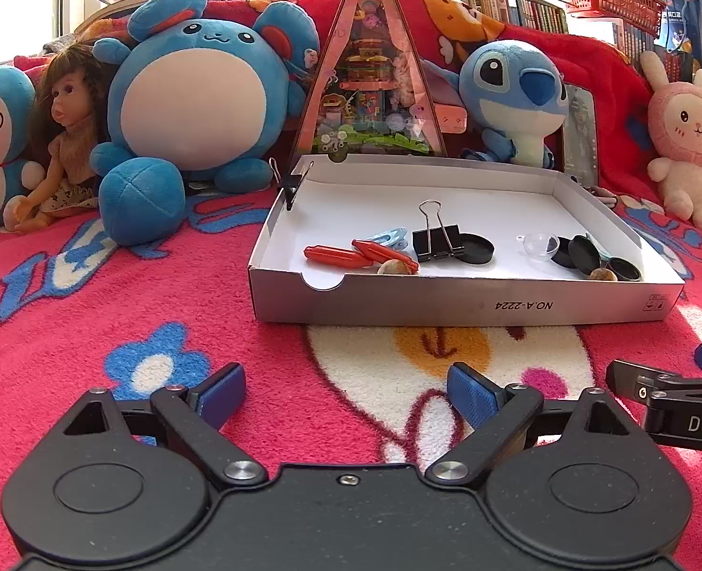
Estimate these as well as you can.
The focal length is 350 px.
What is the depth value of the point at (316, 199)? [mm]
326 millimeters

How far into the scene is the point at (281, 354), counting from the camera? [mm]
175 millimeters

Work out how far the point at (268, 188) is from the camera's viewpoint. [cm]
36.4 centimeters

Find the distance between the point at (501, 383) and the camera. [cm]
15.9 centimeters

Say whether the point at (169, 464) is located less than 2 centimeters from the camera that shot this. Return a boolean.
False

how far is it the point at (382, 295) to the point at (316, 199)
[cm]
17.9 centimeters

